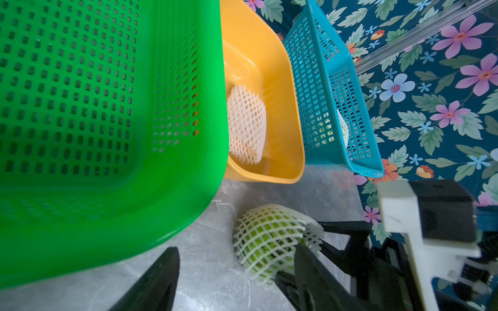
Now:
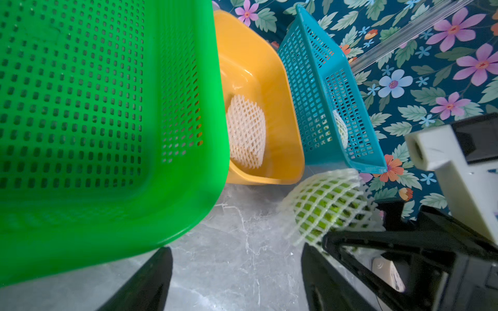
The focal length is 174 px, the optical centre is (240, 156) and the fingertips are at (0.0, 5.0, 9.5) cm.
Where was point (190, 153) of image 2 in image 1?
[184, 143]
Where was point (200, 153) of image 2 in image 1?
[195, 145]
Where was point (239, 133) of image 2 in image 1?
[238, 126]
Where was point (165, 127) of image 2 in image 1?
[157, 113]
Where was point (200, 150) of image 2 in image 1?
[196, 142]
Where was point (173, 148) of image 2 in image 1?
[165, 137]
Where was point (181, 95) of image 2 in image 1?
[178, 78]
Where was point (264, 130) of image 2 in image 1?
[265, 125]
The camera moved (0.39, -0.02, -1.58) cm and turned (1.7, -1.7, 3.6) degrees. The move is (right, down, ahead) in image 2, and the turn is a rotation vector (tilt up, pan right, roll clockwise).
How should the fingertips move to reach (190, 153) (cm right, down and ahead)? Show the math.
Match in image 1: (184, 143)
Lens distortion: small
With the camera's turn undone = (184, 143) rotated by (-1.7, 1.7, -3.6) degrees = (189, 152)
Disparity in x = 189 - 190 = -1 px, too small to triangulate
Depth ~ 15.0 cm
Right of the camera = (x - centre x) * depth / focal length = (190 - 240) * 15.0 / 174 = -4.3 cm
Down from the camera = (y - centre y) * depth / focal length = (153 - 156) * 15.0 / 174 = -0.3 cm
Offset = (right, down, depth) - fingertips = (-4.3, -0.3, 15.0) - (0.0, 5.0, 9.5) = (-4.3, -5.3, 5.5) cm
Between the fingers? no
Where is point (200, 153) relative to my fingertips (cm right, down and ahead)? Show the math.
Match in image 1: (195, 145)
Lens distortion: small
With the camera's turn undone = (195, 145) rotated by (-1.7, 1.7, -3.6) degrees = (200, 153)
Disparity in x = 200 - 200 = 0 px, too small to triangulate
Depth ~ 14.0 cm
Right of the camera = (x - centre x) * depth / focal length = (200 - 240) * 14.0 / 174 = -3.2 cm
Down from the camera = (y - centre y) * depth / focal length = (153 - 156) * 14.0 / 174 = -0.2 cm
Offset = (right, down, depth) - fingertips = (-3.2, -0.2, 14.0) - (0.0, 5.0, 9.5) = (-3.2, -5.2, 4.5) cm
Between the fingers? no
